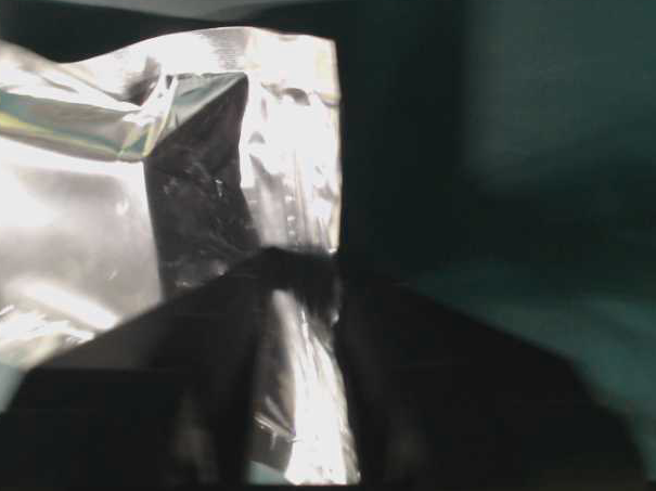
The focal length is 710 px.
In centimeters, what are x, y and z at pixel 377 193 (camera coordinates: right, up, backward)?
(1.1, 1.1, -15.4)

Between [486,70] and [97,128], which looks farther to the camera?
[97,128]

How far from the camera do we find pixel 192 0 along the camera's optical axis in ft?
0.545

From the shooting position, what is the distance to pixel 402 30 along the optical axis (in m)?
0.133

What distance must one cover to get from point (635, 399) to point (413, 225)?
0.187 feet

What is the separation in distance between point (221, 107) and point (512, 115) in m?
0.074

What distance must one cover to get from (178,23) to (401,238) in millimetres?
76

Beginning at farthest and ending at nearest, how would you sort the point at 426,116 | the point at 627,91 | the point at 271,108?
the point at 271,108 → the point at 426,116 → the point at 627,91

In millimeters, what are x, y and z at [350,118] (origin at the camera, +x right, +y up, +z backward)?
(5, 30, -165)

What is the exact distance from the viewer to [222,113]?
0.170m

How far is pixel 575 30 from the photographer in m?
0.114

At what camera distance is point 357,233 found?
0.573 ft

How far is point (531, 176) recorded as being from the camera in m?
0.129

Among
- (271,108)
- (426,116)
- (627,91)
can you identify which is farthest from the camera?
(271,108)

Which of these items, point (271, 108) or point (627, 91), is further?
point (271, 108)

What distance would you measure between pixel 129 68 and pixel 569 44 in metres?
0.110

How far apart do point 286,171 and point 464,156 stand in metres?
0.048

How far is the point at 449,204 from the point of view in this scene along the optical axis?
0.142 m

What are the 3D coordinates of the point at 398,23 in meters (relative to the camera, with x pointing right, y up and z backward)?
(0.013, 0.042, -0.133)

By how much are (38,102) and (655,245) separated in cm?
15.1

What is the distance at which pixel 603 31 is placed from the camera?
0.111 meters

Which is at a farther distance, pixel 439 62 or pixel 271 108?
pixel 271 108

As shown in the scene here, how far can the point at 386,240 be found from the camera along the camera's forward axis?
0.167 m
